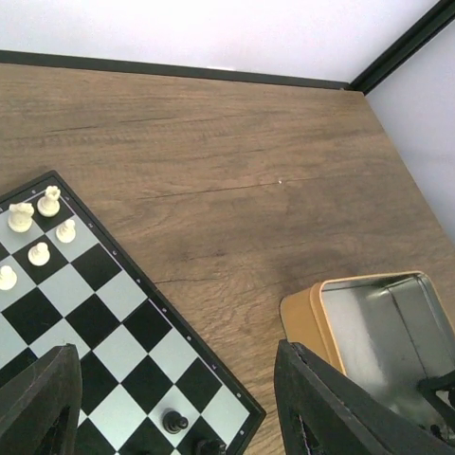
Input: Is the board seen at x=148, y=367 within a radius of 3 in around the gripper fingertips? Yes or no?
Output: no
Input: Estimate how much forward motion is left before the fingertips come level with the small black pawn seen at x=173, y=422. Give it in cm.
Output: 11.8
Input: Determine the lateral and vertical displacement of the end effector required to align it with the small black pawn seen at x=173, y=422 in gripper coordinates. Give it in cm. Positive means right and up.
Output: [-0.3, -17.3]
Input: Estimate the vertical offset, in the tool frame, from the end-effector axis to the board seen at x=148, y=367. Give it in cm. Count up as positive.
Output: -14.8
